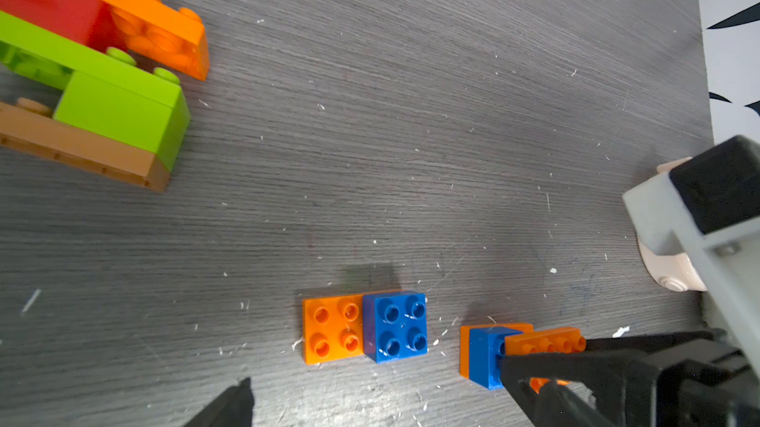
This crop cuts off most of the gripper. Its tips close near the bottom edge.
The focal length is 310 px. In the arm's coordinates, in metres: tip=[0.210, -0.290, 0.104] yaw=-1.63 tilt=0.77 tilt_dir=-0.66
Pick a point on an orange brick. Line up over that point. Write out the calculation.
Orange brick: pixel (331, 315)
Where the gripper would land: (319, 353)
Offset right in the picture: about 0.007 m
Offset up in the picture: about 0.016 m
Picture right, in the arm's axes = (cos(yaw), sin(yaw)) = (cos(-1.63), sin(-1.63)) = (-0.059, -0.998)
Picture up, in the arm's axes = (-sin(yaw), cos(yaw)) = (0.998, -0.059)
Move = offset right * picture right + offset up * picture up = 0.007 * (-0.059, -0.998) + 0.016 * (0.998, -0.059) = (0.016, -0.008) m
New position = tip + move = (0.210, -0.290) + (0.016, -0.008) = (0.226, -0.298) m
Length of the move = sqrt(0.016^2 + (-0.008)^2) = 0.018 m
Lined up to begin with (within 0.02 m)? 0.018 < 0.02, so yes
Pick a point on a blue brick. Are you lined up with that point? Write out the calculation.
Blue brick: pixel (396, 331)
Where the gripper would land: (319, 353)
Offset right in the picture: about 0.036 m
Offset up in the picture: about 0.010 m
Picture right, in the arm's axes = (cos(yaw), sin(yaw)) = (cos(-1.63), sin(-1.63)) = (-0.059, -0.998)
Picture up, in the arm's axes = (-sin(yaw), cos(yaw)) = (0.998, -0.059)
Move = offset right * picture right + offset up * picture up = 0.036 * (-0.059, -0.998) + 0.010 * (0.998, -0.059) = (0.008, -0.037) m
New position = tip + move = (0.210, -0.290) + (0.008, -0.037) = (0.218, -0.327) m
Length of the move = sqrt(0.008^2 + (-0.037)^2) = 0.038 m
Lined up (within 0.02 m)? 0.038 >= 0.02, so no
